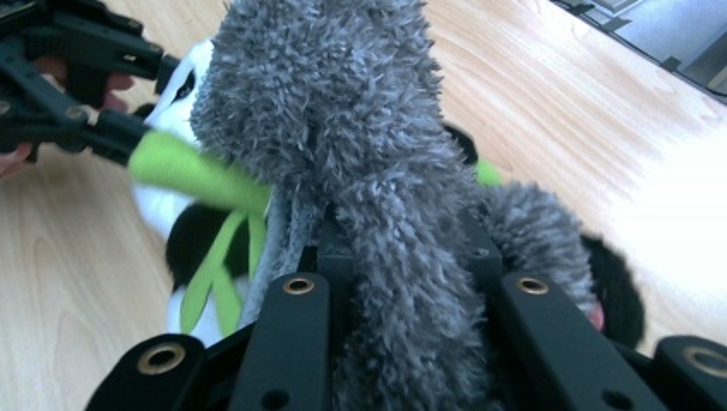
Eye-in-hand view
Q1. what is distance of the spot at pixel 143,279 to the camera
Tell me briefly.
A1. Approximately 0.223 meters.

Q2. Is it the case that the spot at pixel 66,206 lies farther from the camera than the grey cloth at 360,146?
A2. Yes

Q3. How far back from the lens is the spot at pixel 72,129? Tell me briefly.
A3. About 0.151 meters.

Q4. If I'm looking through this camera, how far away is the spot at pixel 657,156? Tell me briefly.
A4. That's 0.270 meters.

